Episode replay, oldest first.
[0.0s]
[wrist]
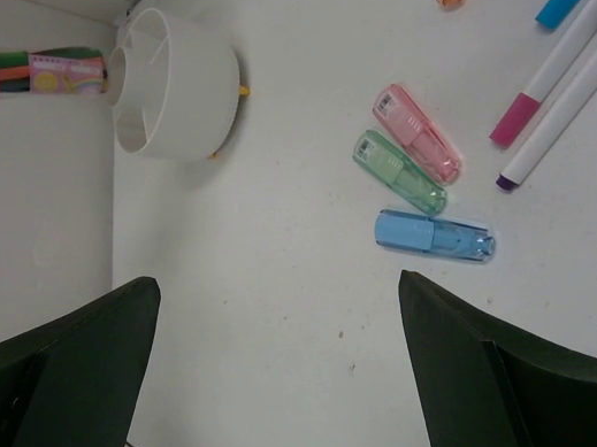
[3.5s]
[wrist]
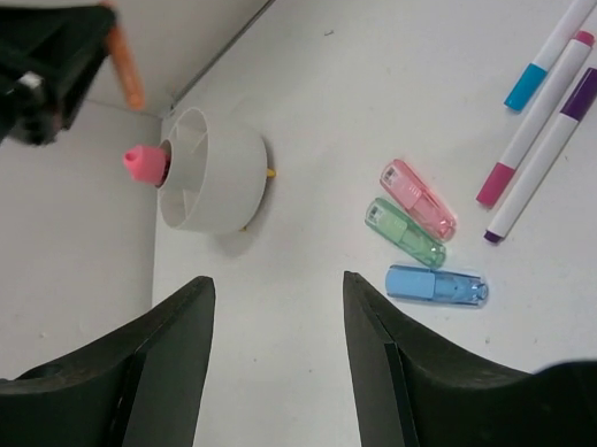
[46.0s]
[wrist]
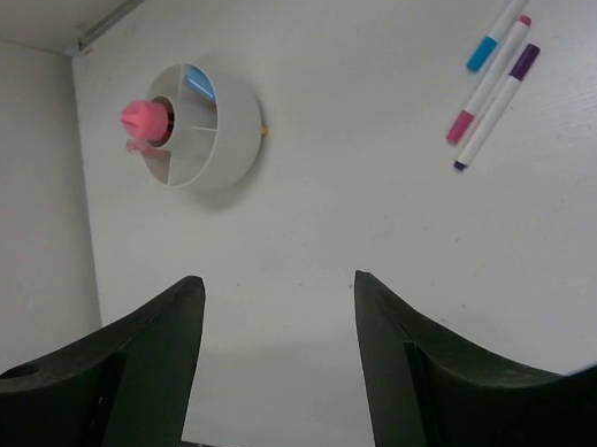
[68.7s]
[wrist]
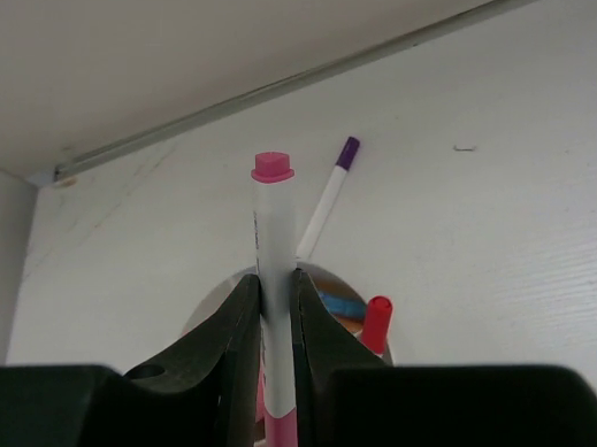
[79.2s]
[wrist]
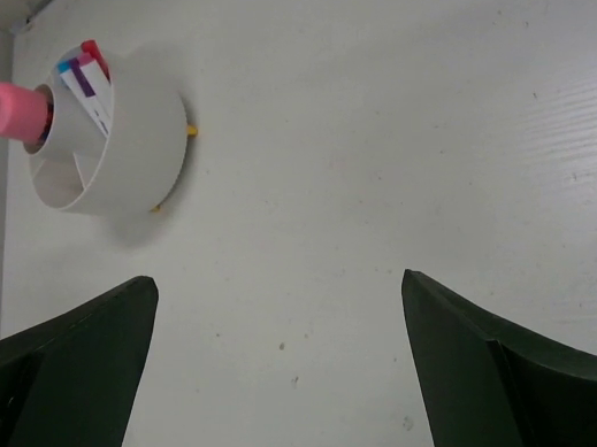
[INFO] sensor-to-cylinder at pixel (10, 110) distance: 34.4 centimetres
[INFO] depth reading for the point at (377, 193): 31.4 centimetres
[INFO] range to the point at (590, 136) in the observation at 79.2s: 24.2 centimetres
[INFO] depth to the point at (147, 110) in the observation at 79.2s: 38.1 centimetres
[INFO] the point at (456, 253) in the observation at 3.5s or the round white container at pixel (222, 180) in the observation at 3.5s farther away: The round white container at pixel (222, 180) in the observation at 3.5s
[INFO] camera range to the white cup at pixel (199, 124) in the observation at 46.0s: 52.9 centimetres
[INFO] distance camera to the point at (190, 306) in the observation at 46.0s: 13.0 centimetres
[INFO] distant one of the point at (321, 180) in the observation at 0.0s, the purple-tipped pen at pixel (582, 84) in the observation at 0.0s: The point at (321, 180) in the observation at 0.0s
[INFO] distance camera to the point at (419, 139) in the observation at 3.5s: 38.2 centimetres
